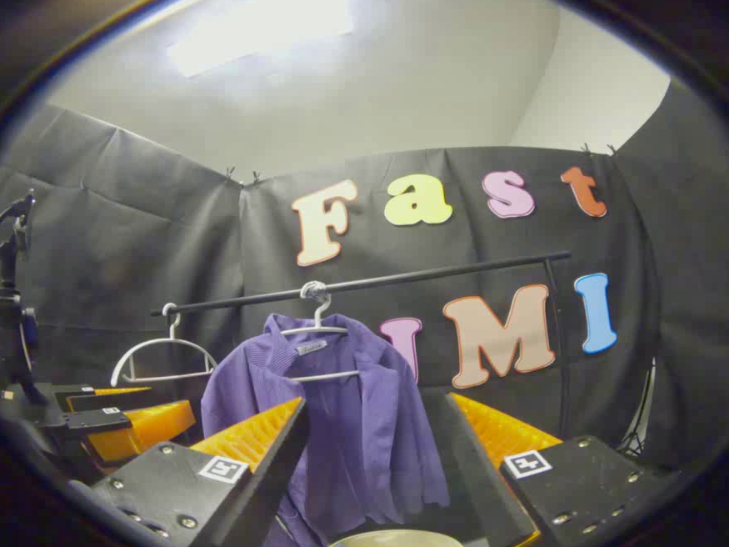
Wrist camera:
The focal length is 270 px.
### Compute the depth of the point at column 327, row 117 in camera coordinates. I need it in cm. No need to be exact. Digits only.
174

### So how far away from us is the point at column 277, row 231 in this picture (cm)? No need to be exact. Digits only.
96

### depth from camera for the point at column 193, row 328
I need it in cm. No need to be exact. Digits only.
69

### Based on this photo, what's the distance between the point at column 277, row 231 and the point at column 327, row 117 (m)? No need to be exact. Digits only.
1.43

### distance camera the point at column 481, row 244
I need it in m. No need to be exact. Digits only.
0.80

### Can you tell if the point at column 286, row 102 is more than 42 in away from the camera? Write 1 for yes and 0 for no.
1

